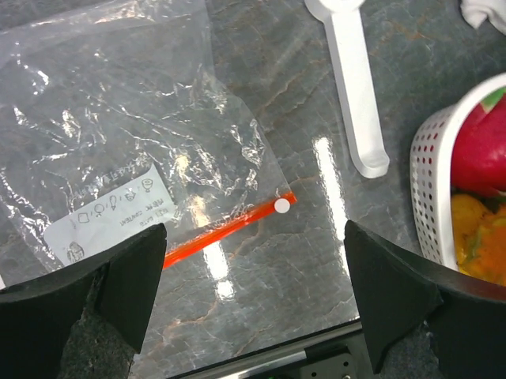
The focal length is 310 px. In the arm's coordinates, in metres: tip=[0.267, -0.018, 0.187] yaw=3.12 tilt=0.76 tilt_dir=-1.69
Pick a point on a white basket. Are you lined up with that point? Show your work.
White basket: at (435, 137)
Spot straight below the gripper: (240, 187)
Gap right in the picture ≈ 0.168 m
Gap up in the picture ≈ 0.049 m
Picture right, in the arm's axes = (cos(yaw), sin(yaw)) = (cos(3.12), sin(3.12)) = (-1.000, 0.022)
Picture up, in the arm's axes = (-sin(yaw), cos(yaw)) = (-0.022, -1.000)
Move = gap right × picture right + gap up × picture up = 0.168 × (-1.000, 0.022) + 0.049 × (-0.022, -1.000) = (-0.169, -0.045) m
Target = tip + move = (0.267, -0.018) + (-0.169, -0.045) = (0.098, -0.063) m
Length of the move = √((-0.169)² + (-0.045)²) = 0.175 m
Lined up (within 0.02 m)? 0.175 ≥ 0.02, so no
